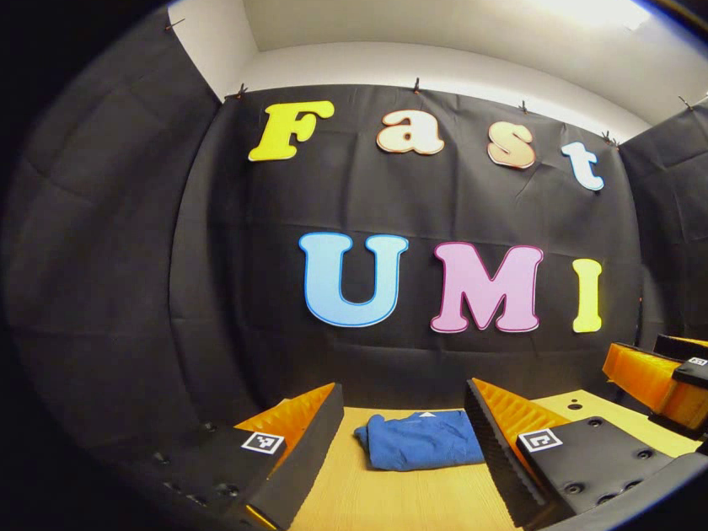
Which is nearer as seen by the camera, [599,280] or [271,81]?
[599,280]

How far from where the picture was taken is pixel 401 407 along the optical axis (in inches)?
29.18

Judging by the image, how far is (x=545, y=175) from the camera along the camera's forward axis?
2.623 feet

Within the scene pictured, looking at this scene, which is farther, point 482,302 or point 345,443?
point 482,302

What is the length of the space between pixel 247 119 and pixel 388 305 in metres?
1.015

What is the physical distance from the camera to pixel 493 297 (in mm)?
749

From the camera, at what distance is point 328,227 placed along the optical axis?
0.828 metres

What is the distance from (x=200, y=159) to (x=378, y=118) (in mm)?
717

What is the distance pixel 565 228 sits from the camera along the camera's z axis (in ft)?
2.504

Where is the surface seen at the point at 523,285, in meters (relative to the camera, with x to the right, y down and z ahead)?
(0.546, 0.073, 0.746)

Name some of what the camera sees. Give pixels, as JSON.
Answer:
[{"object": "blue garment", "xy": [420, 440]}]

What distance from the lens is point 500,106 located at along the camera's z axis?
85.8 cm

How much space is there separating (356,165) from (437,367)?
2.577ft

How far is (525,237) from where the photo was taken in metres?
0.770

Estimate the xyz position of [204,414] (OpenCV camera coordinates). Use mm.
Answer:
(-559, 573, 703)

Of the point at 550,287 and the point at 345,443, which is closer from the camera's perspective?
the point at 345,443

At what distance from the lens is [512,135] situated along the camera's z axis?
828 mm

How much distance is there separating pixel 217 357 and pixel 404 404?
63.6 cm
